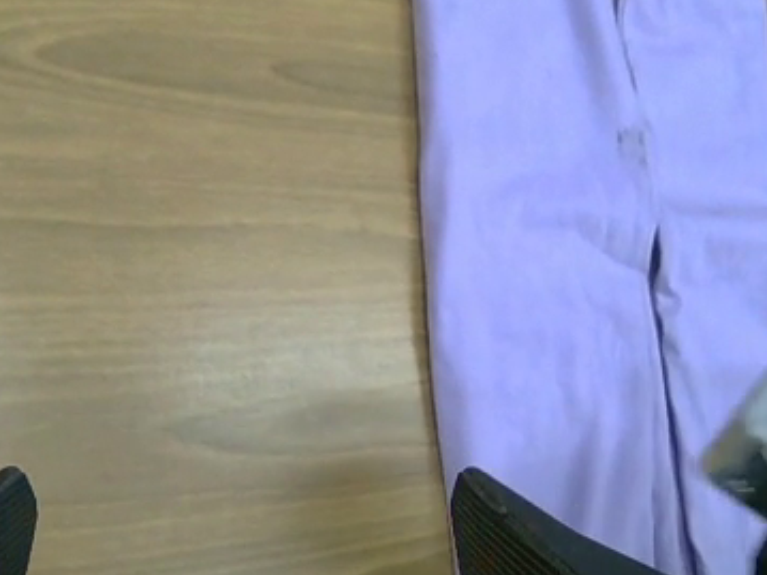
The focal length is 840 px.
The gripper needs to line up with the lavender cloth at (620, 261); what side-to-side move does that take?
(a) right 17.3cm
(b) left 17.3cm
(a) right 17.3cm
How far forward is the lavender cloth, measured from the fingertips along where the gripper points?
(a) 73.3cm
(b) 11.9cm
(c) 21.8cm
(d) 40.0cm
(c) 21.8cm
